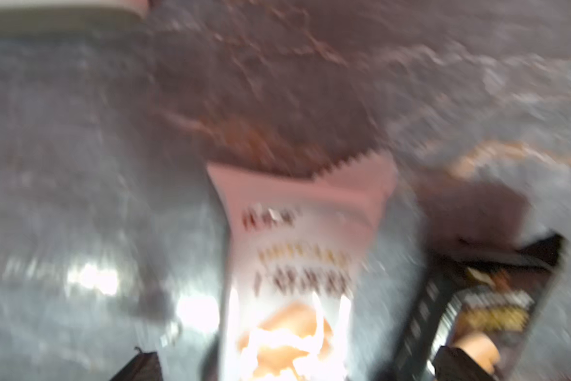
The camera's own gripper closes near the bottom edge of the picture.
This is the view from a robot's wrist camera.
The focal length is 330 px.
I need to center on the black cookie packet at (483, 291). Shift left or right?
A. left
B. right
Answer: B
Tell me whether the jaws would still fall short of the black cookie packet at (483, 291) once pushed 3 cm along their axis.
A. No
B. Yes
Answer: A
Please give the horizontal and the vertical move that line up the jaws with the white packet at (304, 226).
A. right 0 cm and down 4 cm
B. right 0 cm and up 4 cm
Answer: B
